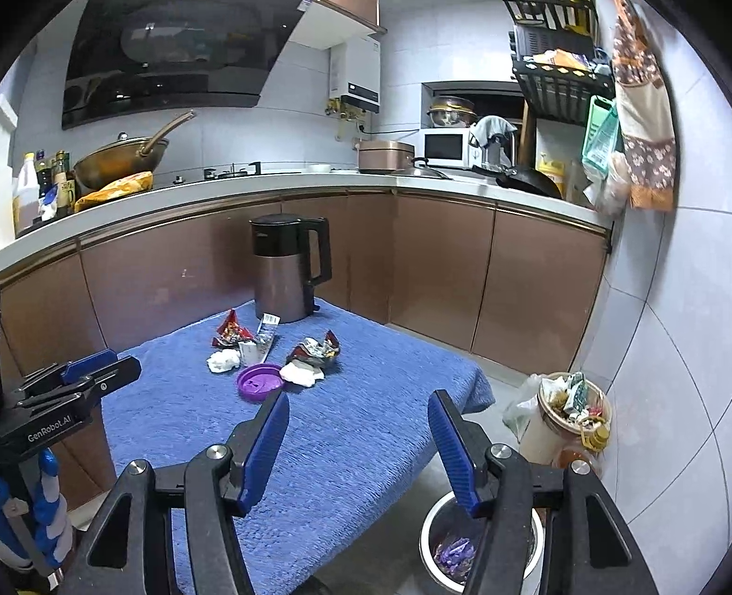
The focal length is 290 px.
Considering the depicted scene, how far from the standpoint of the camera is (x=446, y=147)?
1.489 metres

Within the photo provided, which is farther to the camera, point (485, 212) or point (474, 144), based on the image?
point (474, 144)

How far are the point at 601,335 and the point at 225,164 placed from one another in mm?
1609

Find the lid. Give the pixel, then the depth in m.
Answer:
[260, 380], 0.455 m

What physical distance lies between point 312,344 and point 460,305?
820 millimetres

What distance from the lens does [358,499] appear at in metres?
0.267

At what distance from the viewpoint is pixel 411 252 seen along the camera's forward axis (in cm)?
126.4

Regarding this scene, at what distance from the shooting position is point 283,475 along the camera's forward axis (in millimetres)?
292

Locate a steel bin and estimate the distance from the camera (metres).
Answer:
[425,528], 0.381 metres

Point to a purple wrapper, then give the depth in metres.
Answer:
(453,549), 0.450 metres

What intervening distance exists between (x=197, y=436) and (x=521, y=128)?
178.6cm

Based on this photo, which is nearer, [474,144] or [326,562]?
[326,562]

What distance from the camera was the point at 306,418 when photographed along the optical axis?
0.390m

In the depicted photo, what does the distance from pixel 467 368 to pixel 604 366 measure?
637mm

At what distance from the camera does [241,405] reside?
403mm

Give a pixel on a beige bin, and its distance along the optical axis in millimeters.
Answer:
(539, 437), 667 millimeters

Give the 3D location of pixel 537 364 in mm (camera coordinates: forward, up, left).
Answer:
(1026, -263, -716)

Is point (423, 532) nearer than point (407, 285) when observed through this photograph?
Yes

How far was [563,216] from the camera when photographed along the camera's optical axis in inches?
32.12

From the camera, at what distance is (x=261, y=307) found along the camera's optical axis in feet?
2.178

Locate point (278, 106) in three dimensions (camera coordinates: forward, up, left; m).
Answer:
(1.196, 0.992, 0.437)
